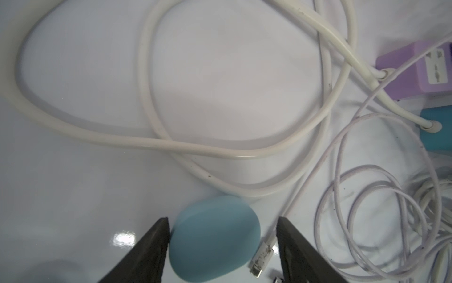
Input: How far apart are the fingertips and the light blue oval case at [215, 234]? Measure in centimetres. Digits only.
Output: 0.8
